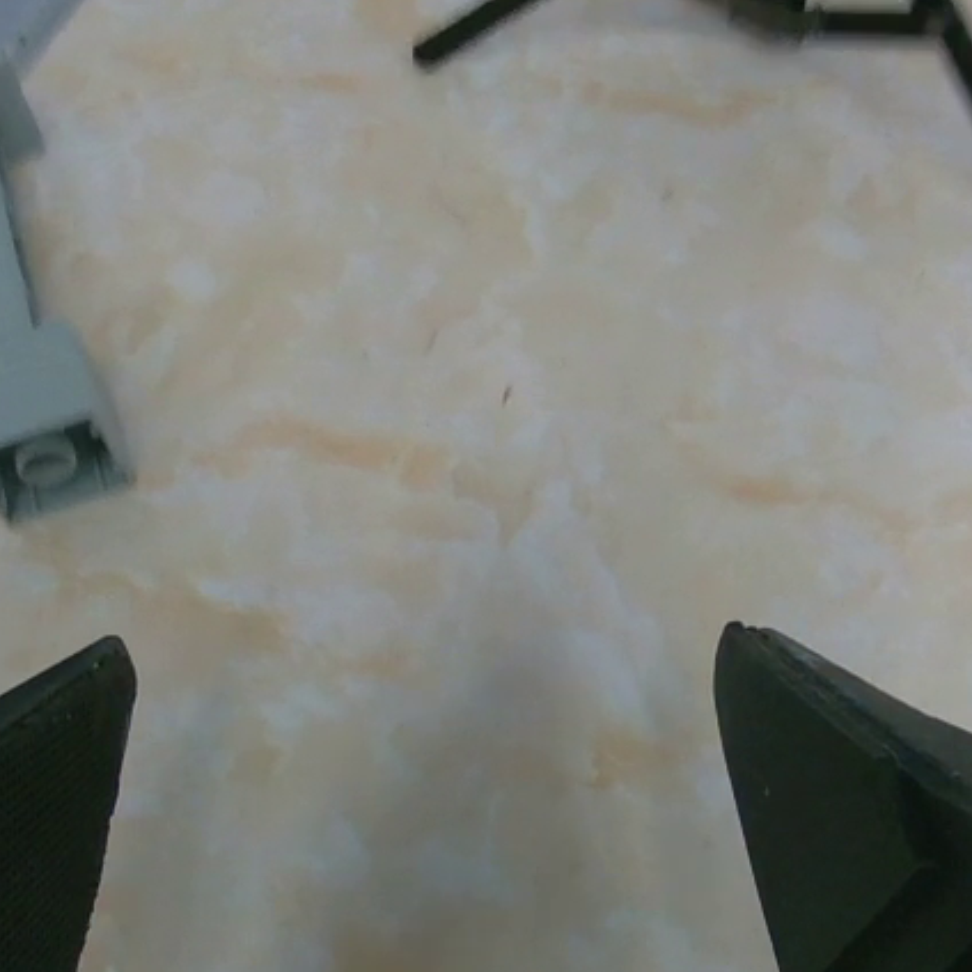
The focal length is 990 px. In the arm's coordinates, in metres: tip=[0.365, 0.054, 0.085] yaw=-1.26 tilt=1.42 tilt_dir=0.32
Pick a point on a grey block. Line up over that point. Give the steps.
Grey block: at (12, 365)
Where the gripper would land: (446, 782)
Error right in the picture ≈ -0.095 m
Error up in the picture ≈ 0.083 m
Picture right, in the arm's axes = (cos(yaw), sin(yaw)) = (cos(-1.26), sin(-1.26)) = (0.306, -0.952)
Picture up, in the arm's axes = (-sin(yaw), cos(yaw)) = (0.952, 0.306)
Move = error right * picture right + error up * picture up = -0.095 * (0.306, -0.952) + 0.083 * (0.952, 0.306) = (0.050, 0.116) m
New position = tip + move = (0.365, 0.054) + (0.050, 0.116) = (0.415, 0.170) m
Distance to move = sqrt(0.050^2 + 0.116^2) = 0.126 m
Lined up already (within 0.02 m)? 0.126 >= 0.02, so no
